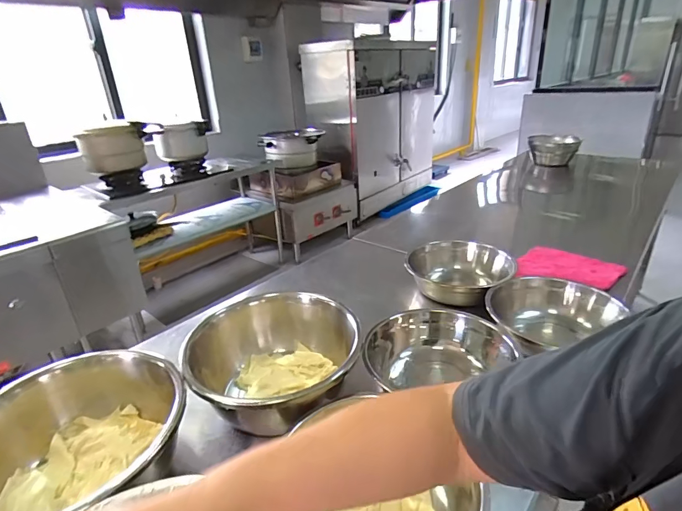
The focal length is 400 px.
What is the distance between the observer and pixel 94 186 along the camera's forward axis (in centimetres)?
209.3

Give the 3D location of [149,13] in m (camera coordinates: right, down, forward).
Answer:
(-1.052, -1.332, 2.210)

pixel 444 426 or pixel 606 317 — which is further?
pixel 606 317

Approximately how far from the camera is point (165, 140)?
2.167m

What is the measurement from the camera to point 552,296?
0.912 metres

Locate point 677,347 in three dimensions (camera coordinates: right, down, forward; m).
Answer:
(0.173, 0.047, 0.207)

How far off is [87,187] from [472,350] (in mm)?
2141

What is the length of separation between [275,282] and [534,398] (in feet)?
2.955

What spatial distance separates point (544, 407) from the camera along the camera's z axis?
254 mm

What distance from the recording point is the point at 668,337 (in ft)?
0.704

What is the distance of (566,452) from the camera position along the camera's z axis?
242mm

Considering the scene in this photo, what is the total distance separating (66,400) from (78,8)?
7.361 feet

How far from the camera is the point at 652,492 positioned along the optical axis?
18.9 cm

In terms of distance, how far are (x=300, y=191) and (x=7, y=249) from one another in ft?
5.534

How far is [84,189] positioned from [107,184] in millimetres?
195

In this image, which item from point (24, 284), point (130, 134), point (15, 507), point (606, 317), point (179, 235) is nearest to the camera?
point (15, 507)

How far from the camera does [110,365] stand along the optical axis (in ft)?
2.193

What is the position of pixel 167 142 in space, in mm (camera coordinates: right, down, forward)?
(-944, -613, 2186)

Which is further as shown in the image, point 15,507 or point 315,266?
point 315,266

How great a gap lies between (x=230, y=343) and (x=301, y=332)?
16.2cm

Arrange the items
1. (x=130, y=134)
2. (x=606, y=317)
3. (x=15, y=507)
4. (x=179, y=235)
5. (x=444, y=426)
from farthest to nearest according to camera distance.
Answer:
(x=179, y=235)
(x=130, y=134)
(x=606, y=317)
(x=15, y=507)
(x=444, y=426)

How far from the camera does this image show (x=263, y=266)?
2.886m

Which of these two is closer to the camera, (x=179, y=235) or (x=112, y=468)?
(x=112, y=468)
